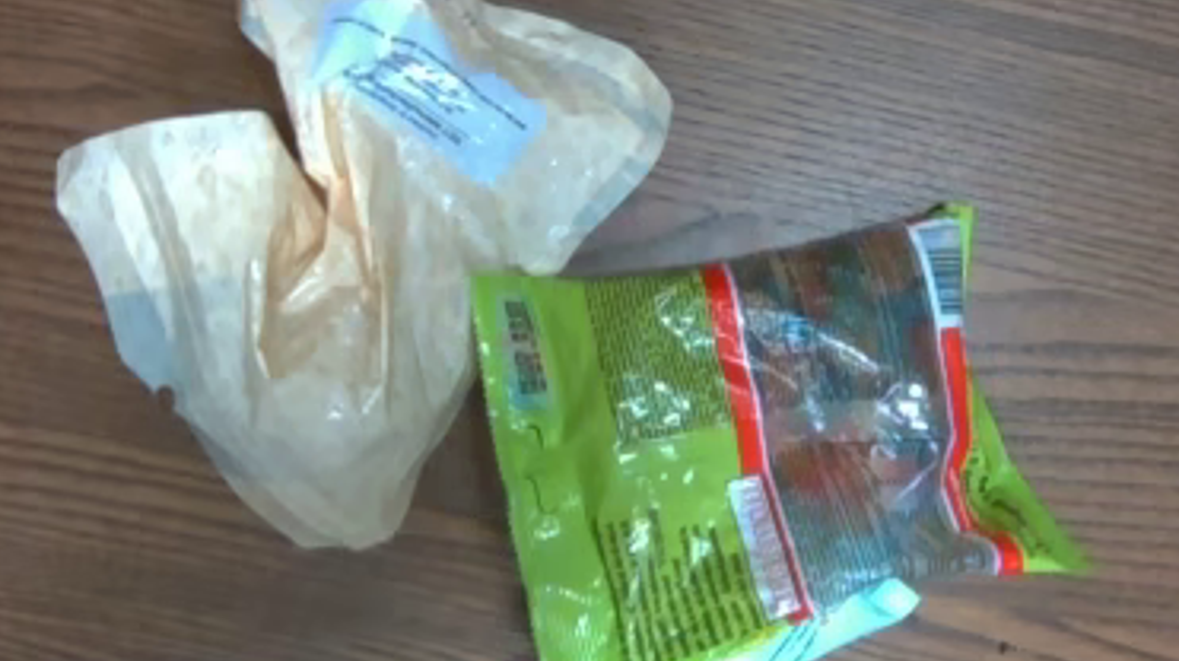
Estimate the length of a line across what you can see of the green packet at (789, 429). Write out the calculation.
True span ≈ 15.7 cm
Edge pixels: (510, 499), (969, 384)
Apparent span = √((969 - 510)² + (499 - 384)²) = 473 px
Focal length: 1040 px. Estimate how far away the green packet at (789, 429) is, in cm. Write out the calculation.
Distance from the camera = focal length · true span / apparent span = 1040 · 15.7 / 473 = 34.5 cm
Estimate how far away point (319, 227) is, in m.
0.300
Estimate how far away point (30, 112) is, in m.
0.353
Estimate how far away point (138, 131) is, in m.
0.286
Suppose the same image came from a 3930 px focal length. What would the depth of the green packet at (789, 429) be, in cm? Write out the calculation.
Distance from the camera = focal length · true span / apparent span = 3930 · 15.7 / 473 = 130.4 cm
